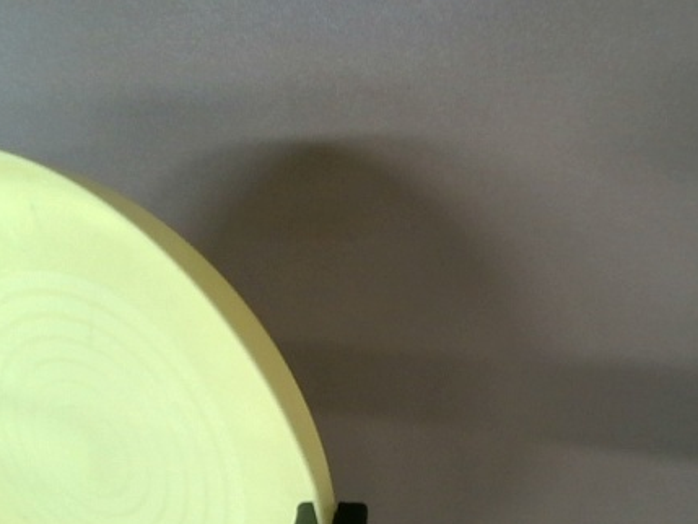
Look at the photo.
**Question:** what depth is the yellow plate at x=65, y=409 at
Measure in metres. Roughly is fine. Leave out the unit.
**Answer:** 0.18

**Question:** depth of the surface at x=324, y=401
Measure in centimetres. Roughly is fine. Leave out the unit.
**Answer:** 26

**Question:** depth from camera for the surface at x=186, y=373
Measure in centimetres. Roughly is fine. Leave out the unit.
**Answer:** 15

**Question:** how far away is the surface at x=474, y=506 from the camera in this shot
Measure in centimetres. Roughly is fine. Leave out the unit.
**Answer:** 25

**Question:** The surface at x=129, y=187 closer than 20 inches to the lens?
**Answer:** Yep

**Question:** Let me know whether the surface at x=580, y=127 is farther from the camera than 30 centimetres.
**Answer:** Nope

